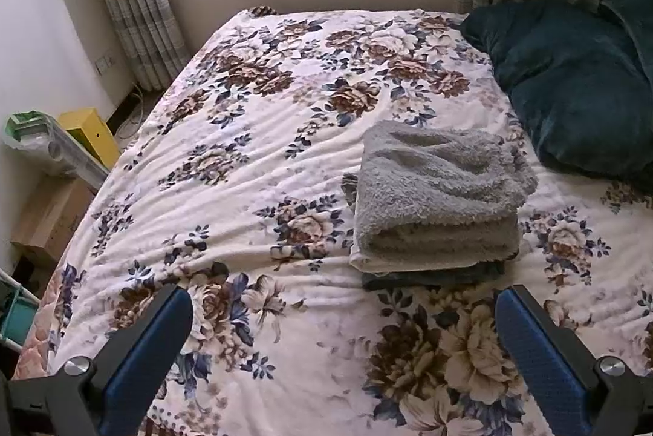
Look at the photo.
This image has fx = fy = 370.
farther item, the bed at column 243, row 155 vs the folded grey fleece pants at column 436, row 200	the bed
the folded grey fleece pants at column 436, row 200 span across	265 millimetres
